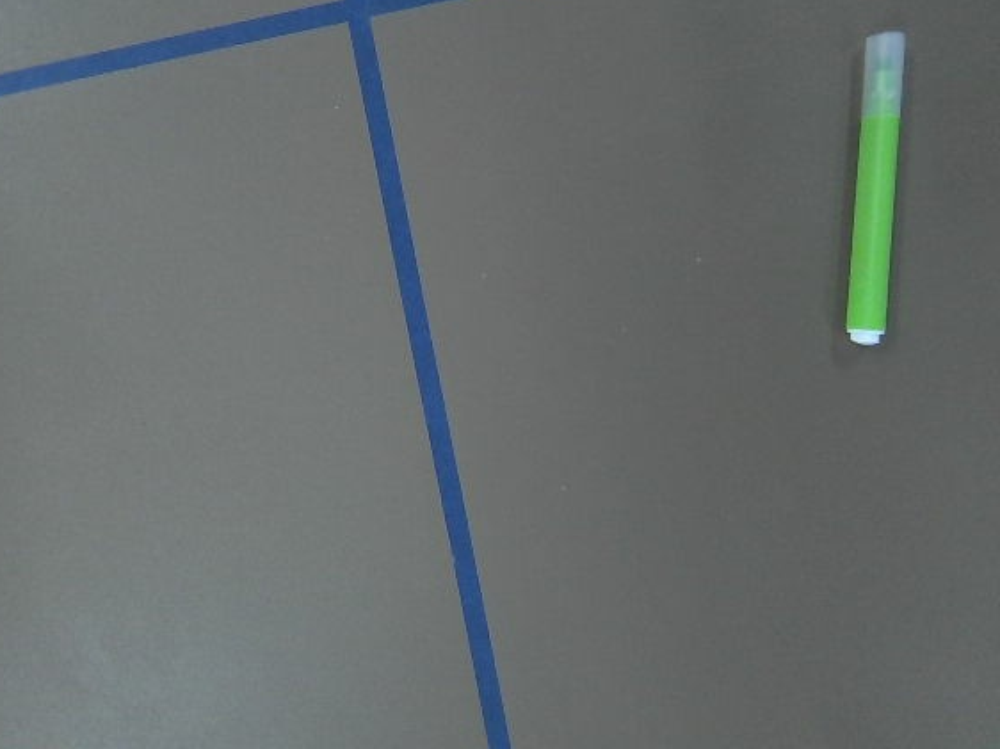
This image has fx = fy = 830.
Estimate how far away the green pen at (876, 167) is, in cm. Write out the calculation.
Physical size ~ 13.6 cm
Edge pixels: (864, 344), (886, 32)
Apparent size = sqrt((886 - 864)**2 + (344 - 32)**2) = 313 px
Distance = focal length * physical size / apparent size = 830 * 13.6 / 313 = 36.1 cm
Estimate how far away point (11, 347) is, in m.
0.391
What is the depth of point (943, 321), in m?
0.371
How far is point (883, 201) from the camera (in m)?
0.357
